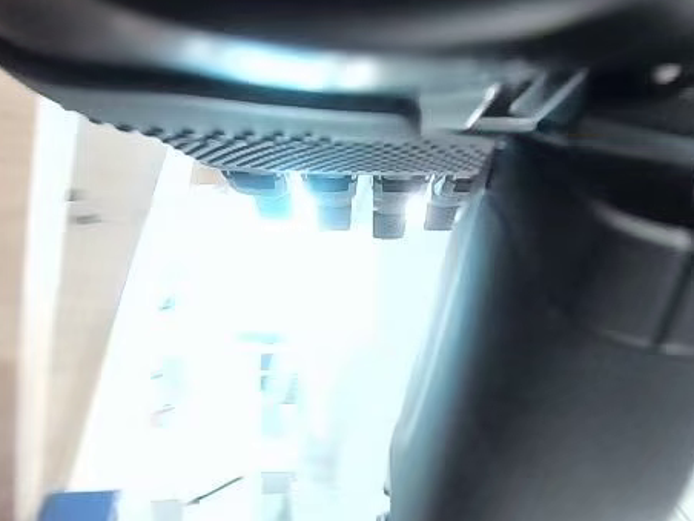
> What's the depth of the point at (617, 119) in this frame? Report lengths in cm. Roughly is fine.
approx. 4 centimeters
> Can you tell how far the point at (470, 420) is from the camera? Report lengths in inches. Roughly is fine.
approx. 2 inches
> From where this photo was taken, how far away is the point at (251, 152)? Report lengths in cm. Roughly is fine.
approx. 8 centimeters
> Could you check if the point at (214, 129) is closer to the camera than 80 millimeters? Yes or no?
yes
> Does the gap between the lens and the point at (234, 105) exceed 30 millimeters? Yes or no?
yes
